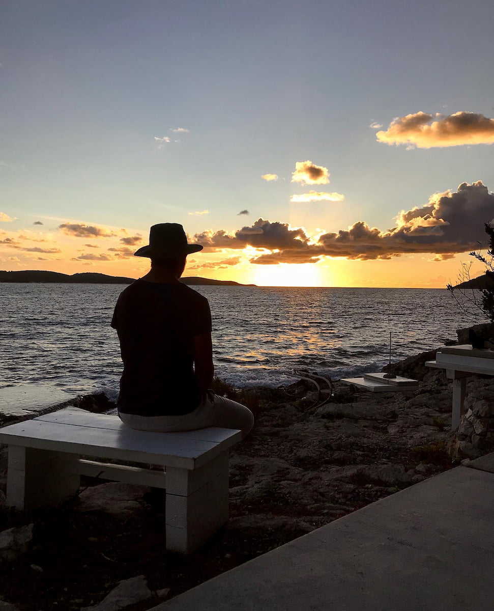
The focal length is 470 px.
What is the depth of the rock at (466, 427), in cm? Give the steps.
Edges: (465, 416), (465, 436)
Physical size ≈ 19.6 cm
Size in pixels = 436 - 416 = 20 px
Depth = focal length * physical size / size in pixels = 470 * 19.6 / 20 = 460.6 cm
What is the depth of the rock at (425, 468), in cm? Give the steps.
Edges: (416, 467), (435, 469)
Physical size ≈ 18.4 cm
Size in pixels = sqrt((435 - 416)^2 + (469 - 467)^2) = 19 px
Depth = focal length * physical size / size in pixels = 470 * 18.4 / 19 = 455.2 cm
